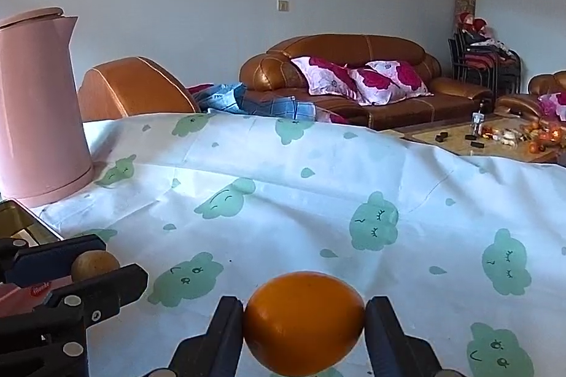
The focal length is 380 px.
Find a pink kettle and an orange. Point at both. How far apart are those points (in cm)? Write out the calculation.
Pink kettle: at (36, 145), depth ≈ 35.1 cm
Orange: at (302, 319), depth ≈ 10.9 cm
Difference across the image ≈ 32.3 cm
Depth difference = 35.1 - 10.9 = 24.2 cm
Distance = sqrt(difference across the image^2 + depth difference^2) = sqrt(32.3^2 + 24.2^2) = 40.4 cm
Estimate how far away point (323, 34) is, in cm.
279.4
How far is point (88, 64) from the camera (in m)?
2.027
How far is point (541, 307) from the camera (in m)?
0.227
